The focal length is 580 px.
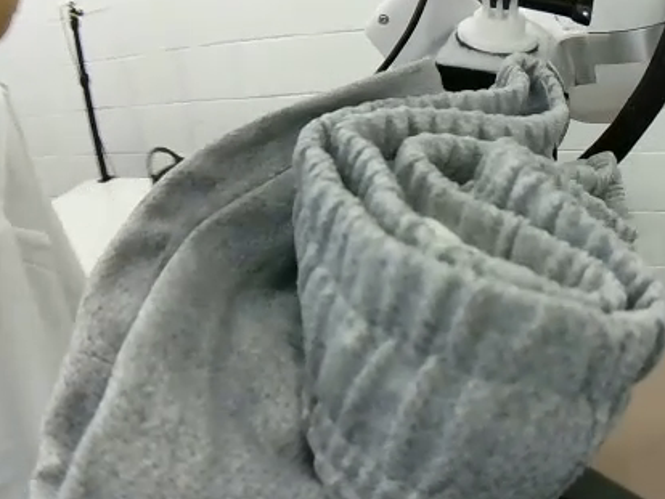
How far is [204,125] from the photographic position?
1.910 m

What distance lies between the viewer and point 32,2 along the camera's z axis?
1884mm

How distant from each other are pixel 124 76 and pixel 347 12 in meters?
0.861

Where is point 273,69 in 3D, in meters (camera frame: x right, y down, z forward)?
(-0.185, -0.558, 1.744)

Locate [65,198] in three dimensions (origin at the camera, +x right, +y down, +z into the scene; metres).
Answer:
(-0.793, -0.142, 1.594)

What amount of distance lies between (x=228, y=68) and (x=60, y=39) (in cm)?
74.0

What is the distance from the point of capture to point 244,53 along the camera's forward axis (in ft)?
5.748

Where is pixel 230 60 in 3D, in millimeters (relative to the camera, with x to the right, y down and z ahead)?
(-331, -605, 1778)

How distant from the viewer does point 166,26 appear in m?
1.790

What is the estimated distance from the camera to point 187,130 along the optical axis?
1.940 m

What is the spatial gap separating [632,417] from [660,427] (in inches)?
1.57

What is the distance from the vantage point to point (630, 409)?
0.638m

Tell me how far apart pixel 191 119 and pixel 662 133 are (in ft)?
4.938

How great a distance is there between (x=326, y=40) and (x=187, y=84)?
0.524 m

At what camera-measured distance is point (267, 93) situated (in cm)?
178.8

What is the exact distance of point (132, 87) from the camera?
76.22 inches

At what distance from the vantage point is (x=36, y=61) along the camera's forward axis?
2005 millimetres
